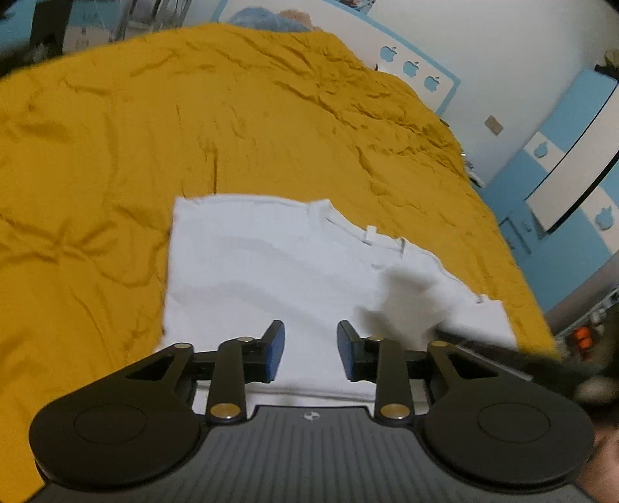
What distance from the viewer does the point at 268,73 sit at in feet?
2.643

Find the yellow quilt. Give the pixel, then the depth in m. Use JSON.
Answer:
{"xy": [194, 128], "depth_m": 0.400}

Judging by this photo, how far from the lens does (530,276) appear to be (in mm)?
1395

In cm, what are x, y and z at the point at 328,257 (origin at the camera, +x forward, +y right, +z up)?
(35.1, 2.3, 0.3)

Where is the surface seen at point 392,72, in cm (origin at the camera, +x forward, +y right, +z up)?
(142.4, 50.0, 113.4)

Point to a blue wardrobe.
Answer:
(572, 185)

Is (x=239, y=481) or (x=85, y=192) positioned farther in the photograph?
(x=85, y=192)

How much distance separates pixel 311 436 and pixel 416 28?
6.447 feet

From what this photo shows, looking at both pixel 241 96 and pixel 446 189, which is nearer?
pixel 241 96

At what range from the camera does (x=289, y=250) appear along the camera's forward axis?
32.5cm

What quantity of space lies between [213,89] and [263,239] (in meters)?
0.464

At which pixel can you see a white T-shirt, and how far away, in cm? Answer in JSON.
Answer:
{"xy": [270, 271], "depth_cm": 29.2}

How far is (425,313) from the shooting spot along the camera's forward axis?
37.5 centimetres

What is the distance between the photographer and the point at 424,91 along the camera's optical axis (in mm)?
1487

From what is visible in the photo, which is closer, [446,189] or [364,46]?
[446,189]

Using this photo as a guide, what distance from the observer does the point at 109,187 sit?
24.9 centimetres

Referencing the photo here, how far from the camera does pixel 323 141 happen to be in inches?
23.82

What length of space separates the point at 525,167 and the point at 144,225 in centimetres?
229.7

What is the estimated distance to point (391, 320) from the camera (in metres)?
0.333

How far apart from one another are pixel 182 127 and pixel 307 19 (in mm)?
1431
